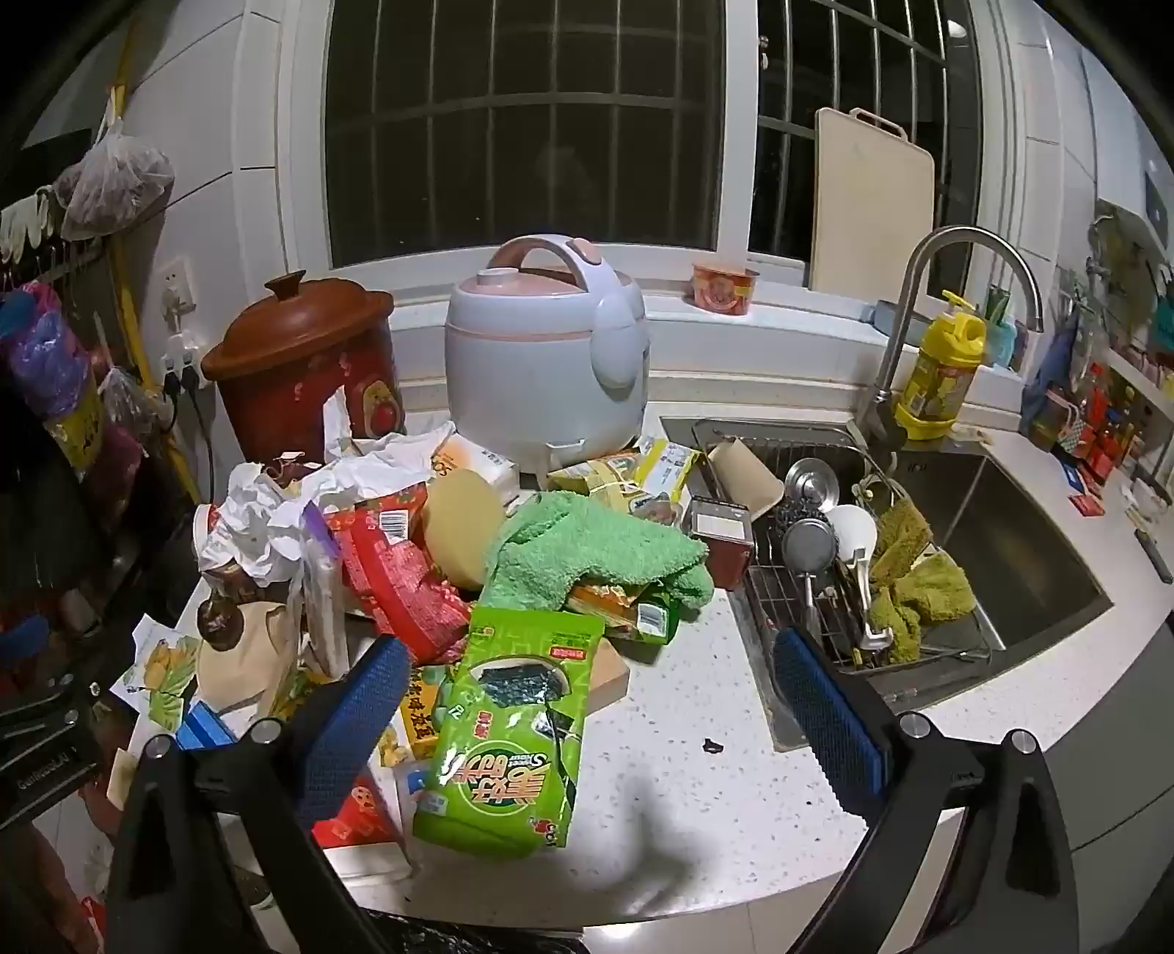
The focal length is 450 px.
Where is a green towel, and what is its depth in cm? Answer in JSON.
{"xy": [588, 551], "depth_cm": 27.1}
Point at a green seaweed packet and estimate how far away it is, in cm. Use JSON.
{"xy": [514, 734], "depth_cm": 21.2}
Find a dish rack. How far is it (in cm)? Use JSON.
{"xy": [844, 588], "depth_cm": 44.2}
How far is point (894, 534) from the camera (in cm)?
44.0
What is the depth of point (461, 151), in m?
0.49
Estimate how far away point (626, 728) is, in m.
0.27
